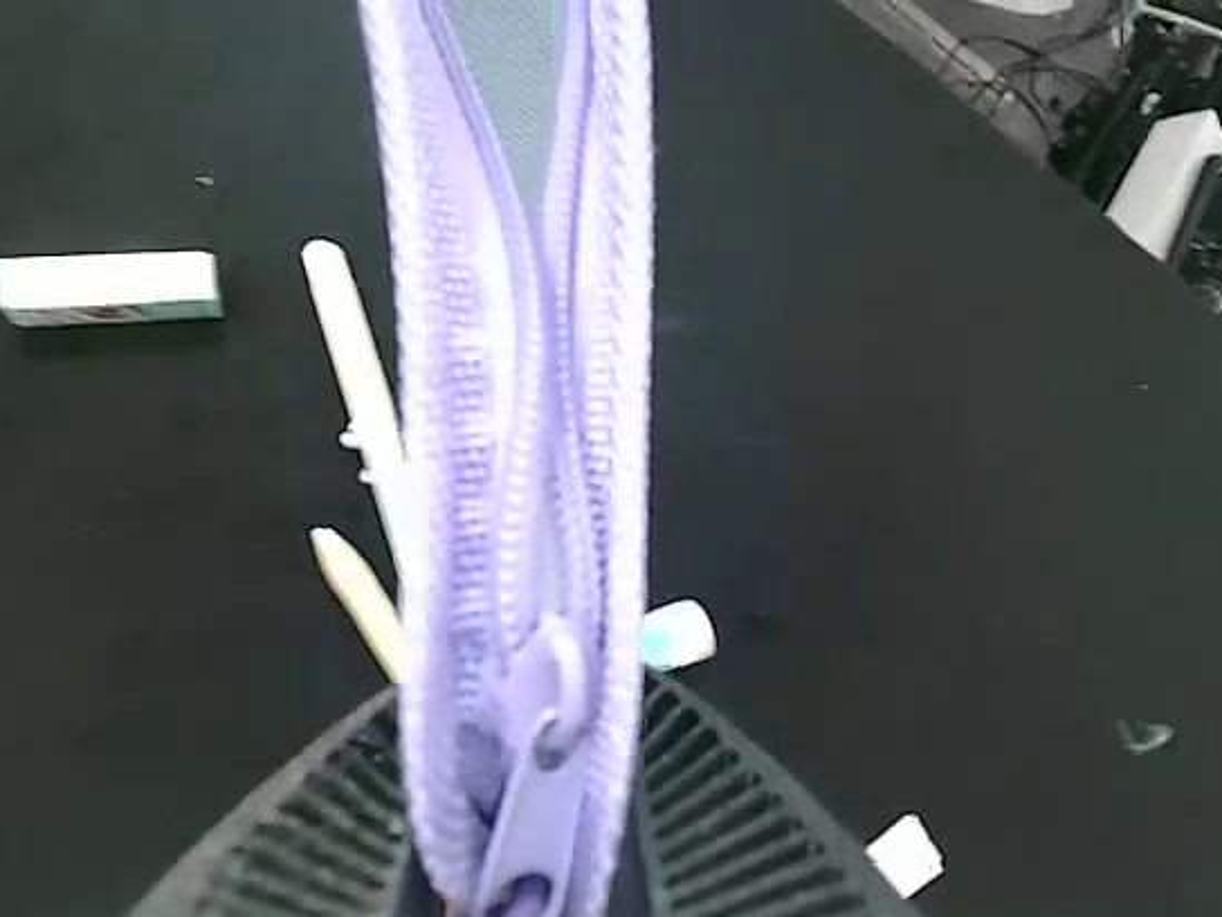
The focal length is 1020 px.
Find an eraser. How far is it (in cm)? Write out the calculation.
Position in the image: (106, 284)
Endpoints: (106, 255), (109, 324)
Apparent size = sqrt((109 - 106)^2 + (324 - 255)^2) = 69 px
Real size: about 2.2 cm
Distance from the camera = focal length * real size / apparent size = 1020 * 2.2 / 69 = 32.5 cm
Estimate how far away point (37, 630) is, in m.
0.307
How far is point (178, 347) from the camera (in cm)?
33.3
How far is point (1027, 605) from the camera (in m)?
0.387
